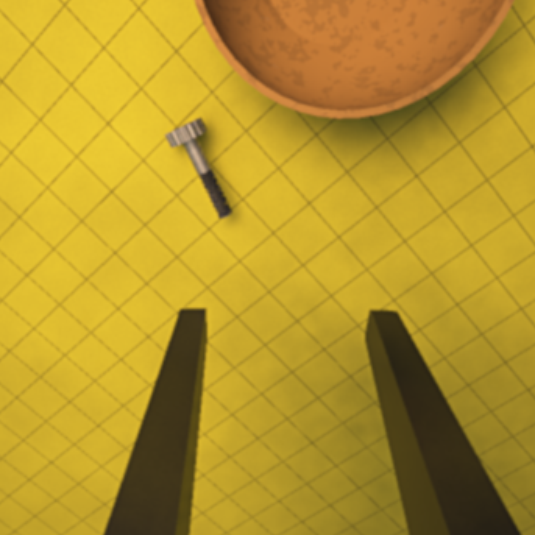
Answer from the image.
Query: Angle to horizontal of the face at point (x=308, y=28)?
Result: approx. 1 degree
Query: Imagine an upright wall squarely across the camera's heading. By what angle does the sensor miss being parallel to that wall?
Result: approx. 68 degrees
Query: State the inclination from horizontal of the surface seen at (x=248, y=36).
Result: approx. 57 degrees
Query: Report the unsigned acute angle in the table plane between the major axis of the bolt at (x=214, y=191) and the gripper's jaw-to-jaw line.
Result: approx. 65 degrees
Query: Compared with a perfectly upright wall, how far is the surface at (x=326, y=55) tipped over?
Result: approx. 48 degrees
